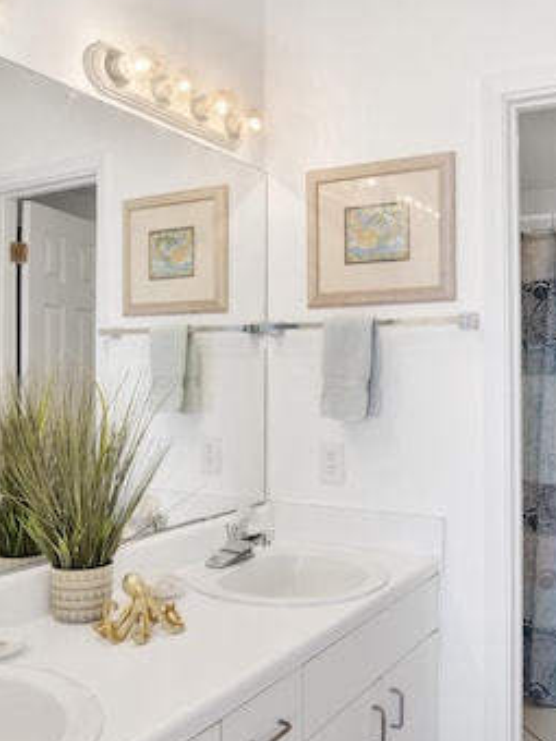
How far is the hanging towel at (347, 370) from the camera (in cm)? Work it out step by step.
Opposite edges: (350, 317), (346, 424)
True span ≈ 30.1 cm
Apparent span = √((350 - 346)² + (424 - 317)²) = 107 px
Focal length ≈ 770 px
Distance = focal length × true span / apparent span = 770 × 30.1 / 107 = 216.6 cm
